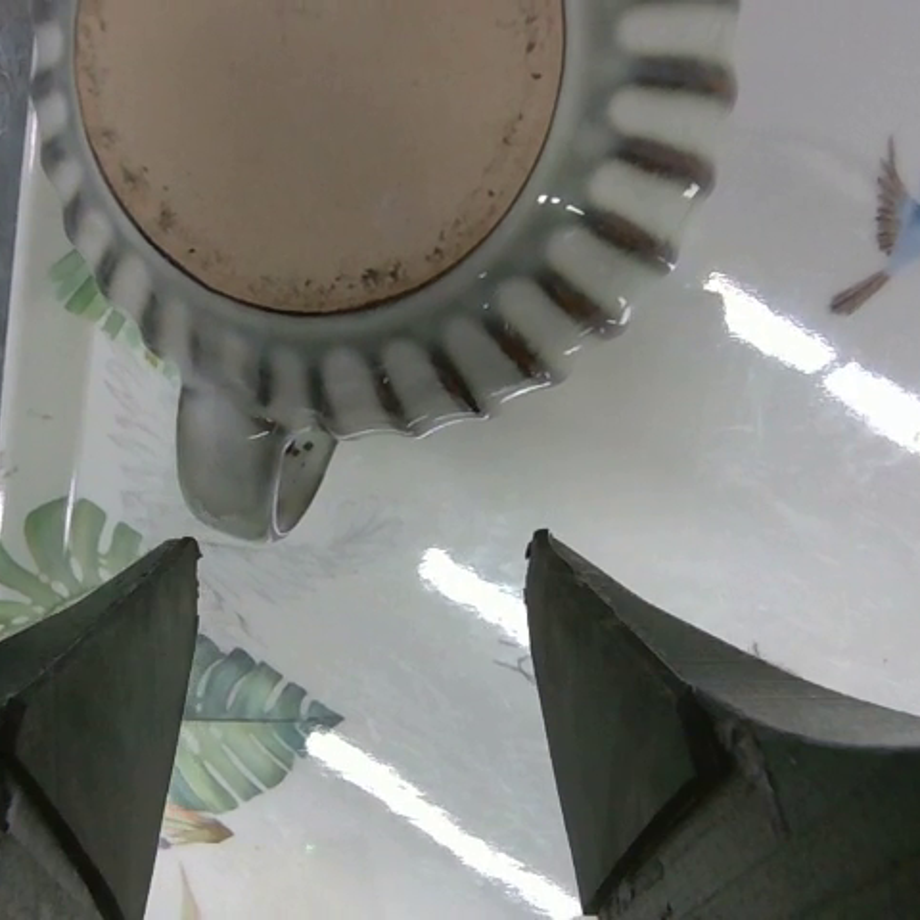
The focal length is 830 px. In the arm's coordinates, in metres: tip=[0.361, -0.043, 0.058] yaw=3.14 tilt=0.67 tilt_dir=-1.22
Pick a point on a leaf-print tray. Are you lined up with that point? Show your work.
Leaf-print tray: at (873, 483)
Going straight down, the gripper lands at: (411, 489)
Gap right in the image ~ 0.094 m
Gap up in the image ~ 0.008 m
Image right, in the arm's axes = (cos(yaw), sin(yaw)) = (cos(3.14), sin(3.14)) = (-1.000, 0.002)
Image up, in the arm's axes = (-sin(yaw), cos(yaw)) = (-0.002, -1.000)
Move = gap right * image right + gap up * image up = 0.094 * (-1.000, 0.002) + 0.008 * (-0.002, -1.000) = (-0.094, -0.008) m
Goal = tip + move = (0.361, -0.043) + (-0.094, -0.008) = (0.267, -0.051) m
Length of the move = sqrt((-0.094)**2 + (-0.008)**2) = 0.094 m
Lined up (within 0.02 m)? 0.094 >= 0.02, so no
